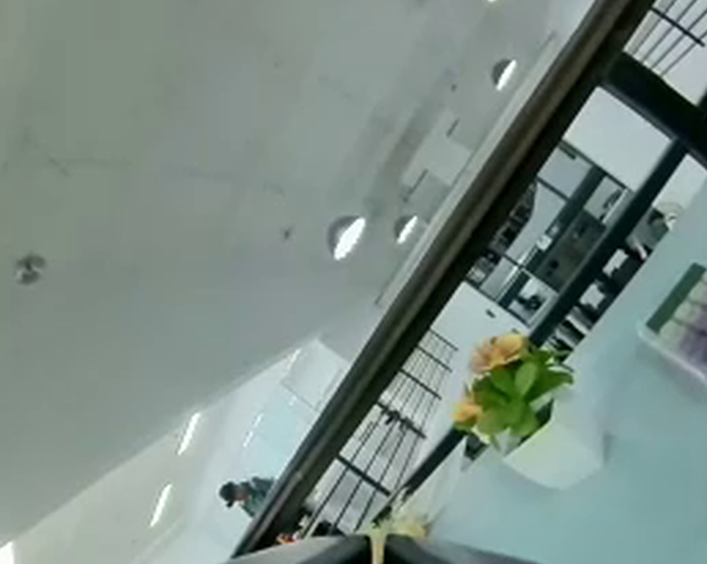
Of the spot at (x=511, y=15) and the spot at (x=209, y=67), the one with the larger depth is the spot at (x=511, y=15).
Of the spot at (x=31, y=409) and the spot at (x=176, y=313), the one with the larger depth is the spot at (x=176, y=313).
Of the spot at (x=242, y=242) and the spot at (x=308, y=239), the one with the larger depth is the spot at (x=308, y=239).
